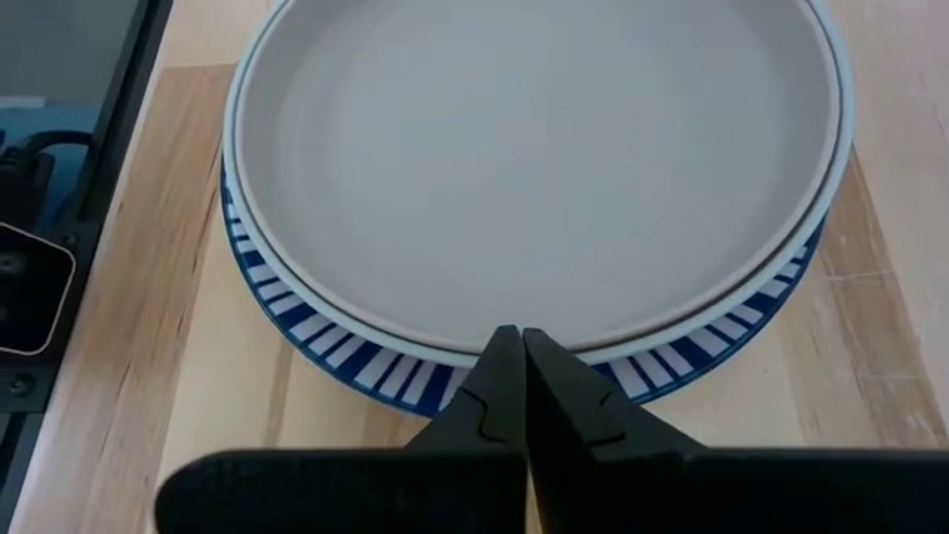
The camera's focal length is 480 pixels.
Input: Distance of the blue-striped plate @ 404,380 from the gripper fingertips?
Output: 5.6 centimeters
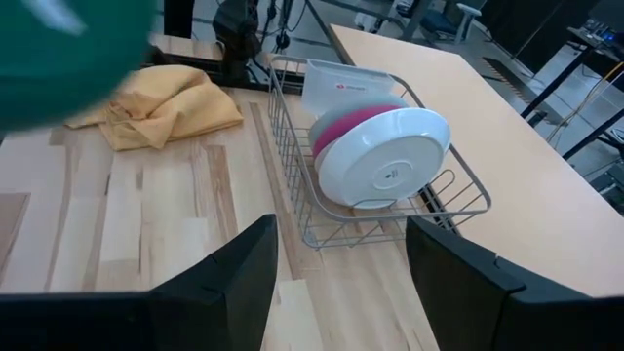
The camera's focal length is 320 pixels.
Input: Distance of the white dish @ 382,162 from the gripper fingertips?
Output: 38.4 centimeters
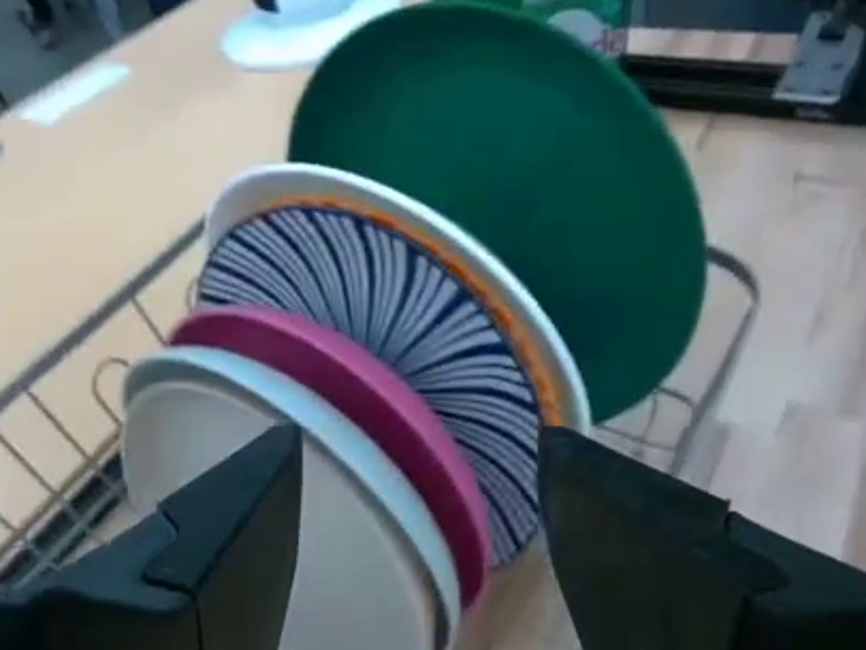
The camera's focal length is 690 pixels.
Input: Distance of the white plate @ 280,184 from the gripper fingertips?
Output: 20.9 centimeters
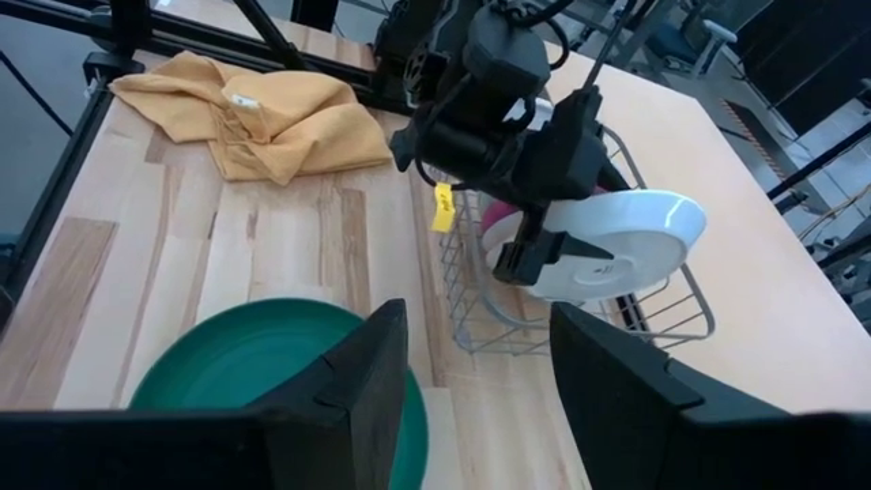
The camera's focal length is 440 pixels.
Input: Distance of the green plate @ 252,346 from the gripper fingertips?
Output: 38.5 centimeters
